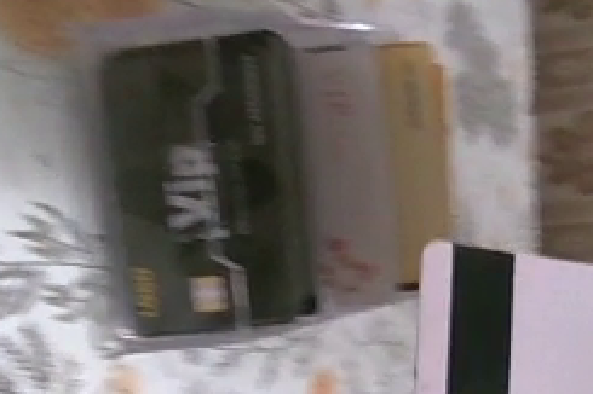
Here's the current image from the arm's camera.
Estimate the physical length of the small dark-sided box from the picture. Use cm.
9.1 centimeters.
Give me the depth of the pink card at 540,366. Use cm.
16.0 centimeters.
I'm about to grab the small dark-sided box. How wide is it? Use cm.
5.9 centimeters.
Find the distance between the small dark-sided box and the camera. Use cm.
29.4 centimeters.
